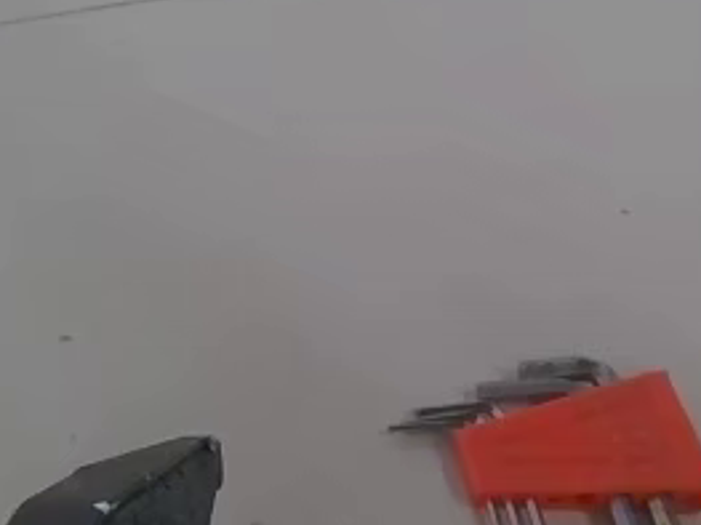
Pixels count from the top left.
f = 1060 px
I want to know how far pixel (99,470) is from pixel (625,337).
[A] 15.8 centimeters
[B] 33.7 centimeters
[A]
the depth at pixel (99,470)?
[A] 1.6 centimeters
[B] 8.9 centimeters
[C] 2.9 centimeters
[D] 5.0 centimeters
[B]
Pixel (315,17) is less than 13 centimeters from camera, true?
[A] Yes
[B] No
[B]
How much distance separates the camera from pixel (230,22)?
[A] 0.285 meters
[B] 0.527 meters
[A]
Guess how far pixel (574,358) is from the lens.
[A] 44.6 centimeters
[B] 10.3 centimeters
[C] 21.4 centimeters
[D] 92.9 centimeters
[C]
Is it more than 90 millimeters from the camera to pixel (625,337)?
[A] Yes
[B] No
[A]
